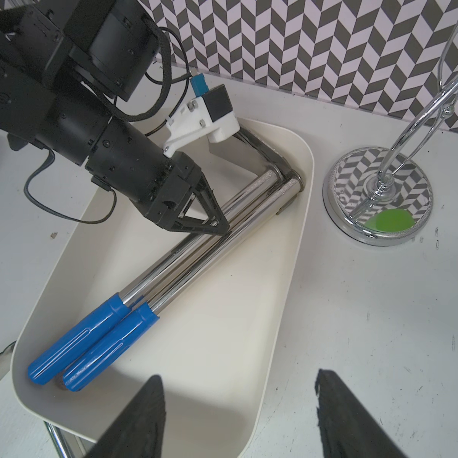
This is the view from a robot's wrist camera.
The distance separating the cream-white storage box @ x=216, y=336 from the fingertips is 239 mm.
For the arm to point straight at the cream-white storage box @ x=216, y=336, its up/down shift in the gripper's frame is 163 mm down.
